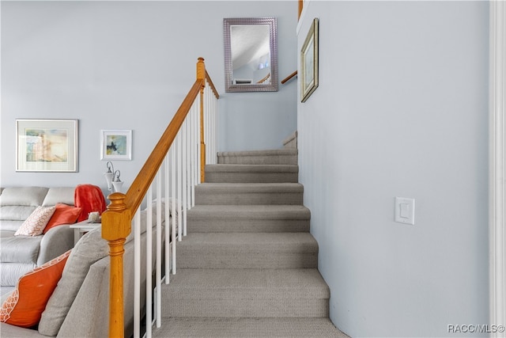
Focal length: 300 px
Q1. What's the distance to the orange throw pillow near (62, 216) from the camera position?
(A) 14.2 feet (B) 9.6 feet
A1. (B) 9.6 feet

Q2. The stair riser near (246, 307) vs the white throw pillow near (35, 222), which is nearer the lens?
(A) the white throw pillow (B) the stair riser
A2. (B) the stair riser

Q3. Tell me the distance from the viewpoint to the carpeted stair tread near (246, 294).
(A) 2.5 feet (B) 1.2 feet (C) 5.4 feet (D) 11.3 feet
A3. (C) 5.4 feet

